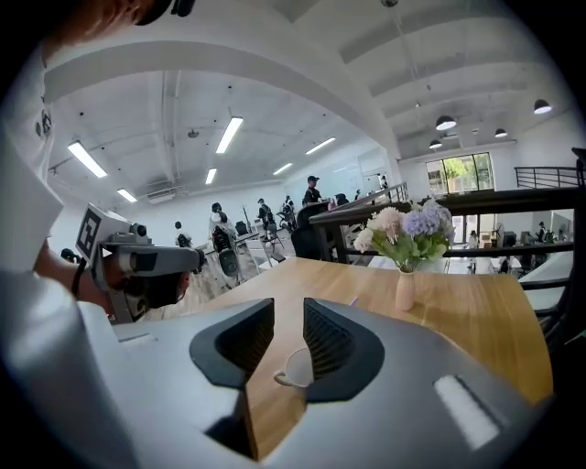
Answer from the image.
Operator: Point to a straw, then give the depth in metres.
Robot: no straw visible
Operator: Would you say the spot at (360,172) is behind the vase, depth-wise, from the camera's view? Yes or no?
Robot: yes
